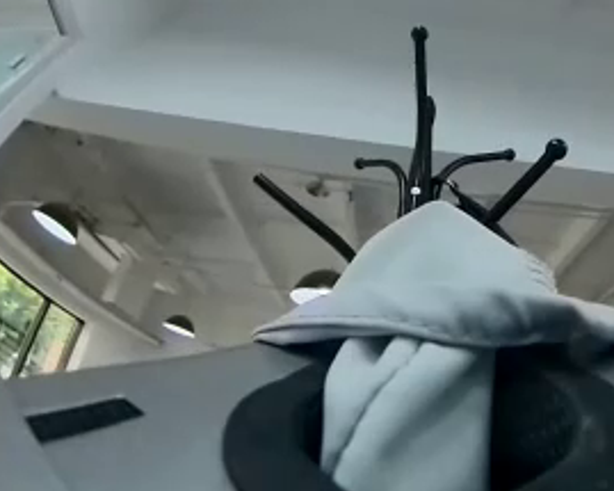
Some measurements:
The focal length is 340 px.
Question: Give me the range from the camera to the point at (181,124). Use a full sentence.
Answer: The point at (181,124) lies at roughly 54.9 in from the camera.

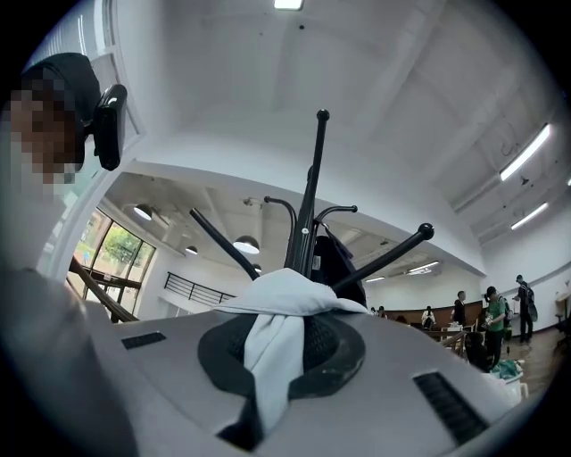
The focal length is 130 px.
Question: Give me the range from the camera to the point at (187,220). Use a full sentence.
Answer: The point at (187,220) lies at roughly 168.1 in from the camera.

